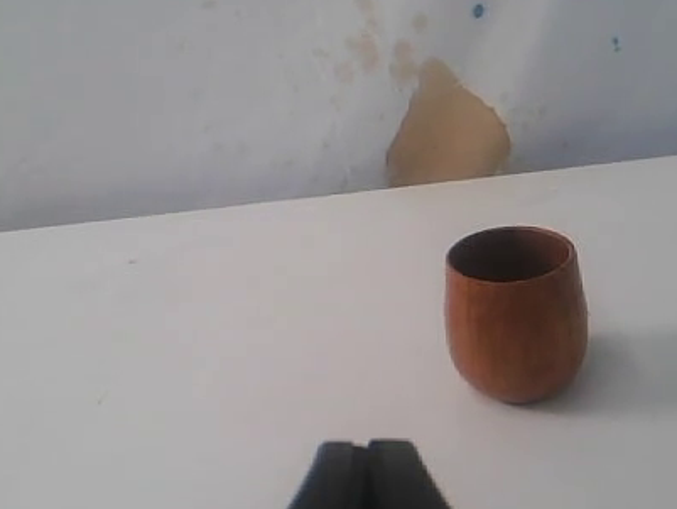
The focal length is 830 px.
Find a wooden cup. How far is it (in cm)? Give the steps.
Position in the image: (517, 313)
Edge pixels: (515, 227), (515, 403)
Size in pixels = 403 - 227 = 176 px
Physical size ≈ 9.4 cm
Depth = focal length × physical size / size in pixels = 830 × 9.4 / 176 = 44.3 cm
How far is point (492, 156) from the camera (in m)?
0.746
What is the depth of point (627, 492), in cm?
37.3
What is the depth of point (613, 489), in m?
0.376
